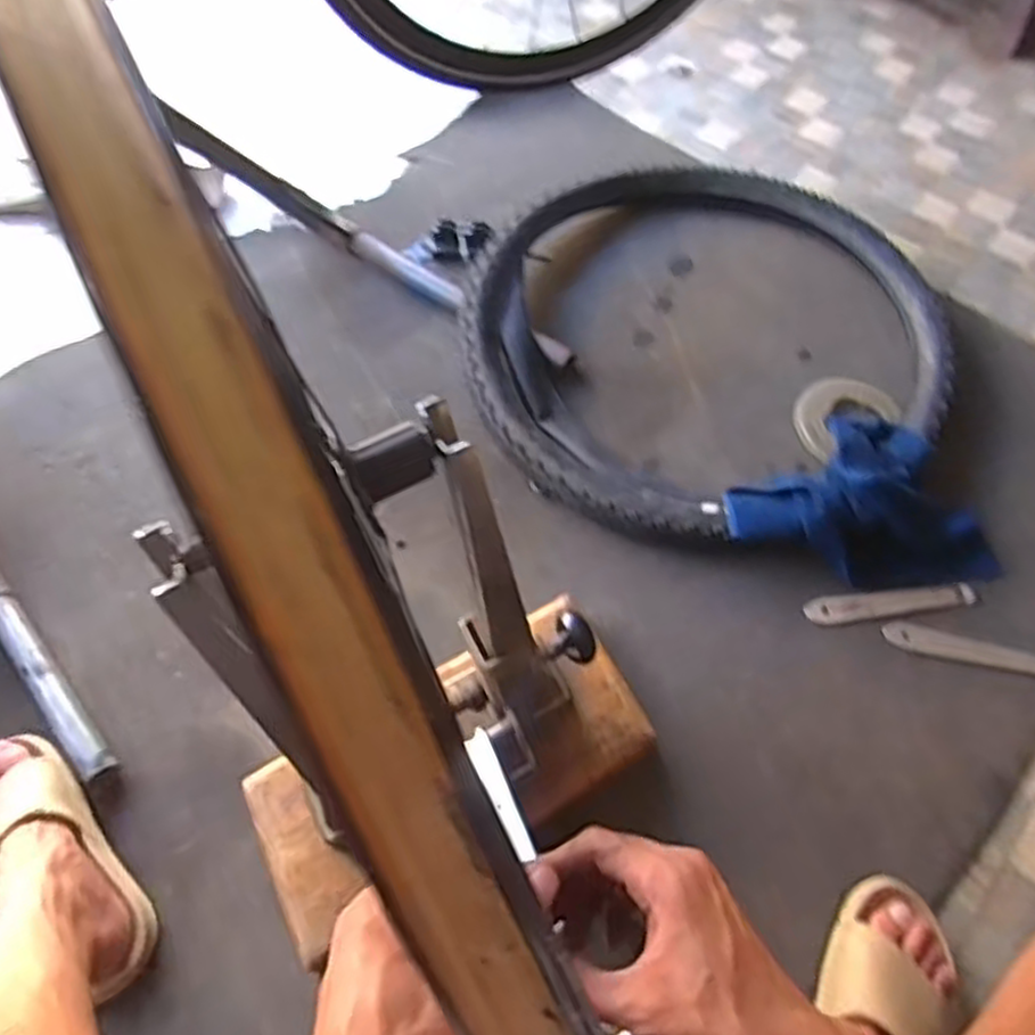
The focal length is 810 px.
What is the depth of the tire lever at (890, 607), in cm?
95.3
